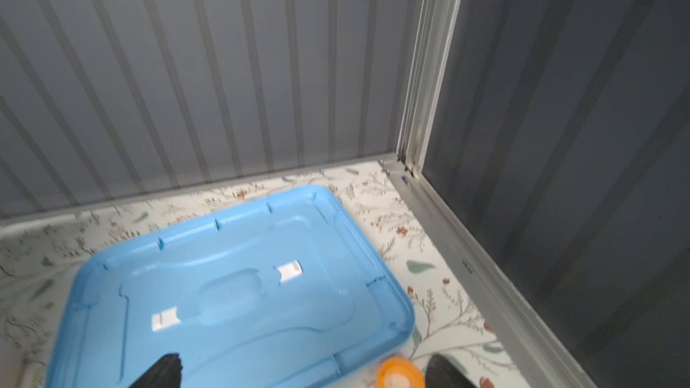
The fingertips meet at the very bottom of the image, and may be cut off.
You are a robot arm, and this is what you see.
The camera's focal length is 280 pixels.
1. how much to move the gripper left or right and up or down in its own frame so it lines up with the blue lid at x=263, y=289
Aligning the claw with the blue lid at x=263, y=289 in the gripper's own frame takes 4.2 cm left and 12.7 cm down.
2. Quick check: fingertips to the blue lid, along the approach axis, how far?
Projected onto the approach axis, the distance from the fingertips to the blue lid comes to 18.0 cm.
